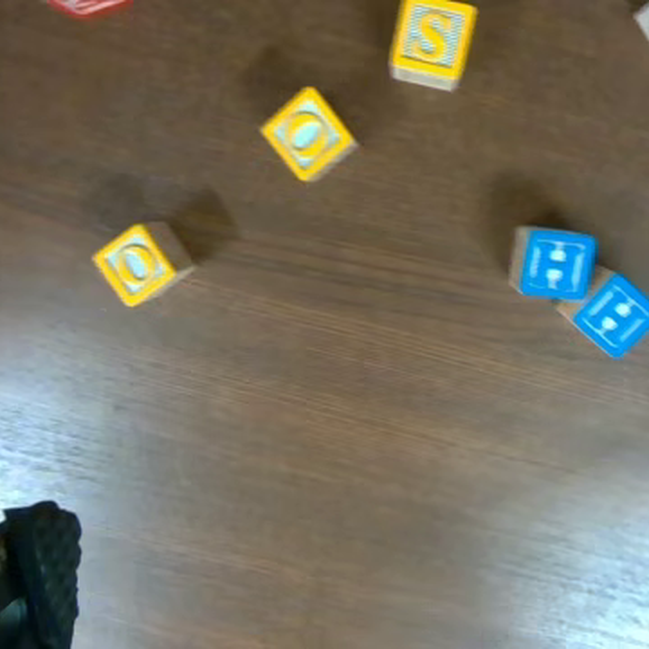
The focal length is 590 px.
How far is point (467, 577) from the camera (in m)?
0.343
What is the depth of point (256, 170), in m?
0.300
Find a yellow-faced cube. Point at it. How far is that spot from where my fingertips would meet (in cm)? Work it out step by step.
Where the fingertips would meet: at (359, 533), depth ≈ 9.5 cm
Yellow-faced cube: at (419, 53), depth ≈ 25.3 cm
Forward = object depth − fingertip depth = 25.3 − 9.5 = 15.8 cm
Right of the fingertips ≈ 2.4 cm
Down from the fingertips ≈ -15.2 cm
Total distance = √(forward² + right² + down²) = √(15.8² + 2.4² + (-15.2)²) = 22.1 cm
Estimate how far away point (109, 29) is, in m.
0.290
